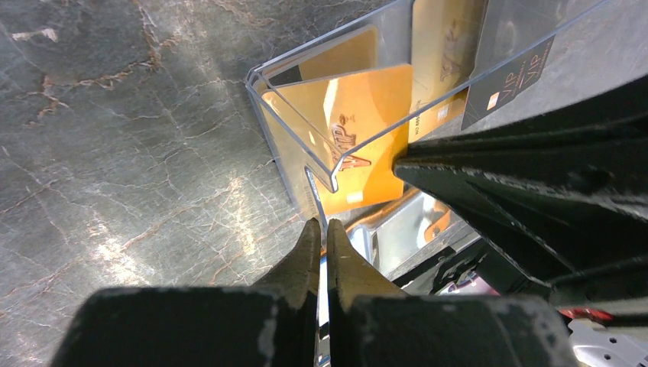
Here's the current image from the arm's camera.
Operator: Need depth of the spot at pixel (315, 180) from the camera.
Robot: 167 millimeters
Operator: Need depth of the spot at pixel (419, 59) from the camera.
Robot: 173 millimeters
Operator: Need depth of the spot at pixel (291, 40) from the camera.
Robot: 127 millimeters
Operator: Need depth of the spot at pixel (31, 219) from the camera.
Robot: 113 millimeters
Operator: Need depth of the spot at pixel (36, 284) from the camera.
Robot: 128 millimeters
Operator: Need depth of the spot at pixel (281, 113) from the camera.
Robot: 131 millimeters
